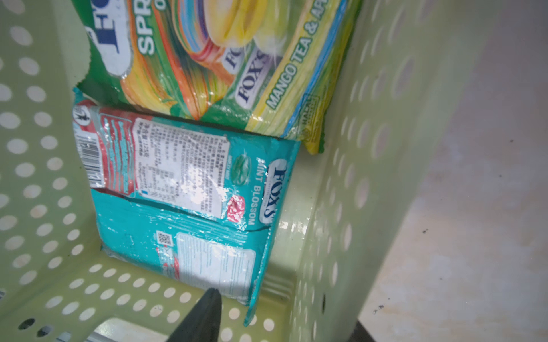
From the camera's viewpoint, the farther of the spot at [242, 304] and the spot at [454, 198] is the spot at [242, 304].
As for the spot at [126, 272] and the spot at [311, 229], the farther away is the spot at [126, 272].
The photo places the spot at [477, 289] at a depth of 0.136 meters.
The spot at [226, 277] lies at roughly 0.141 meters from the camera.
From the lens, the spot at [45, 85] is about 0.126 meters away.
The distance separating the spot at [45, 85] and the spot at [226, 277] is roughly 0.171 meters.
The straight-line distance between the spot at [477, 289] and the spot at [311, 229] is 0.126 meters.
